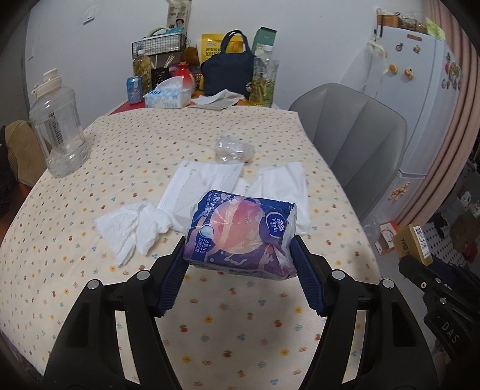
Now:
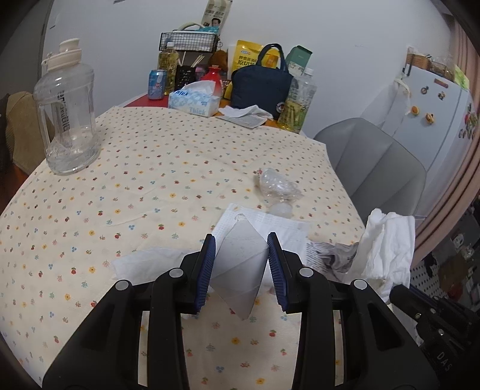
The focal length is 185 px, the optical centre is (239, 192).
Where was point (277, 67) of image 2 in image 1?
[243, 50]
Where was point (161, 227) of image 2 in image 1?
[135, 195]
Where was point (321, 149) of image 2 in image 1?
[293, 117]
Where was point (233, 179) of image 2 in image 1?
[197, 151]
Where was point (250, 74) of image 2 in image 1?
[216, 63]
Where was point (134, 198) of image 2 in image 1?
[116, 179]
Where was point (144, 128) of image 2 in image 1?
[125, 128]
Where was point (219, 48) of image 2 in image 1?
[188, 45]
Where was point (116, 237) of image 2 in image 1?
[102, 208]
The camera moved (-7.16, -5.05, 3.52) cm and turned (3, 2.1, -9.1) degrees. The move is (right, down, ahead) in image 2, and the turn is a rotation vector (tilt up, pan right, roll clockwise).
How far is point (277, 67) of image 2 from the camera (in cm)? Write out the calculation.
Match in image 1: (243, 50)
Lens distortion: too large to triangulate
Depth by eye ≈ 65.0 cm
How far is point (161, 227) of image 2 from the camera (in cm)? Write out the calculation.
Match in image 1: (135, 195)
Lens distortion: too large to triangulate
Depth by eye ≈ 20.4 cm
